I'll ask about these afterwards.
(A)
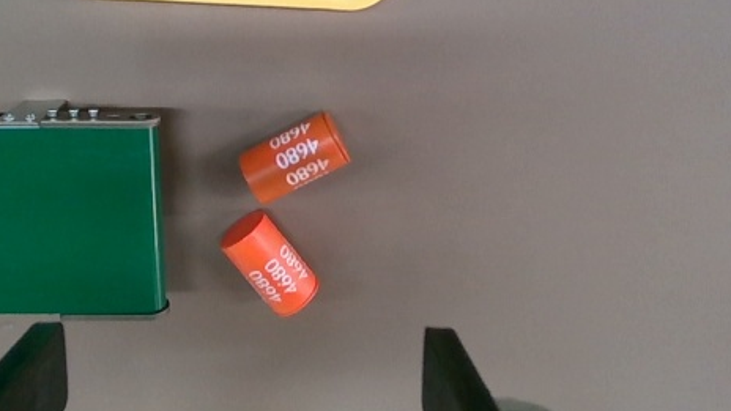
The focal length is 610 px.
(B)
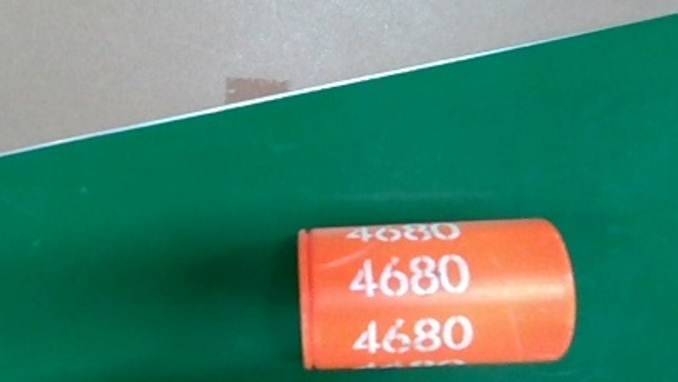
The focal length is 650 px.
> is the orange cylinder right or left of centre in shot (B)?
right
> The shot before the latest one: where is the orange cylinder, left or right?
left
